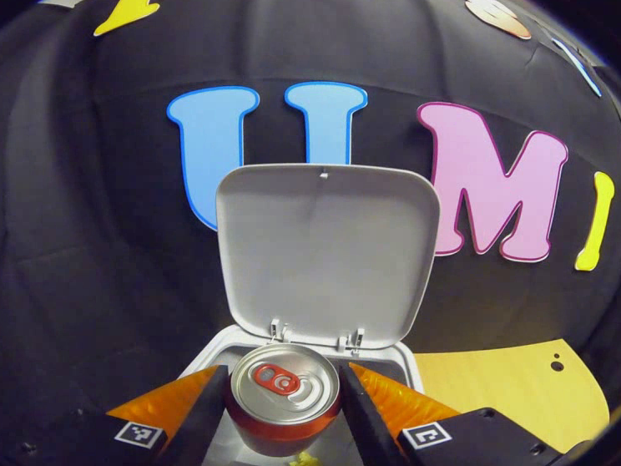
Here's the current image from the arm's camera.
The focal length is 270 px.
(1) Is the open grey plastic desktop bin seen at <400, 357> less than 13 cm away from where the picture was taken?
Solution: No
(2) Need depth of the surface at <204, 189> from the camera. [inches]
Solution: Approx. 18 in
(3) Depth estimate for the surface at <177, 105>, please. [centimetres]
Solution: Approx. 40 cm
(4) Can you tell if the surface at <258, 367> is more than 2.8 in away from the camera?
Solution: Yes
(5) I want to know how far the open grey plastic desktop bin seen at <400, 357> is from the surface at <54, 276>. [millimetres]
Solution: Approx. 737 mm
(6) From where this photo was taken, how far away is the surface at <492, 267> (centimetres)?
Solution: Approx. 47 cm
